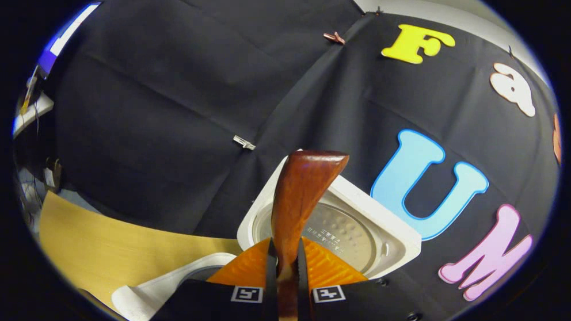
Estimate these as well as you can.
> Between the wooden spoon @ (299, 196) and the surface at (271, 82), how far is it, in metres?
0.827 metres.
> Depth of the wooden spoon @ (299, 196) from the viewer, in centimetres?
9.1 centimetres.
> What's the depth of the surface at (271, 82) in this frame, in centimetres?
79.2 centimetres.
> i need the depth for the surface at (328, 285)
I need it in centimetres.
7.4 centimetres.
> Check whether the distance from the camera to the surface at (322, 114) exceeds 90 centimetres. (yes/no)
No.
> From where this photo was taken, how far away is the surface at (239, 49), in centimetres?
64.1 centimetres.
